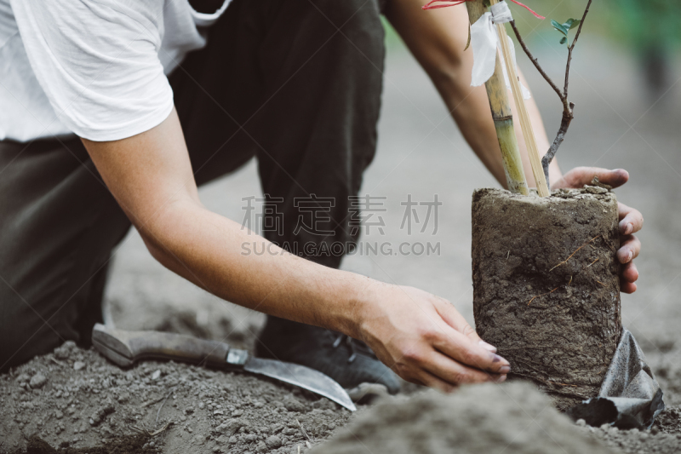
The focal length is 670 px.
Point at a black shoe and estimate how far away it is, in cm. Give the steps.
Position in the image: (325, 354)
Opposite edges: (262, 330), (398, 382)
Size in pixels = √((398 - 262)² + (382 - 330)²) = 146 px
True size ≈ 18.1 cm
Depth = focal length × true size / size in pixels = 670 × 18.1 / 146 = 83.1 cm
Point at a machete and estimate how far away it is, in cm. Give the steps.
Position in the image: (209, 356)
Opposite edges: (92, 333), (350, 399)
Size in pixels = √((350 - 92)² + (399 - 333)²) = 266 px
True size ≈ 30.5 cm
Depth = focal length × true size / size in pixels = 670 × 30.5 / 266 = 76.8 cm
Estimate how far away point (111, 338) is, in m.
0.76
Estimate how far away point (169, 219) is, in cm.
61.0
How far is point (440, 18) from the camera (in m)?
0.80
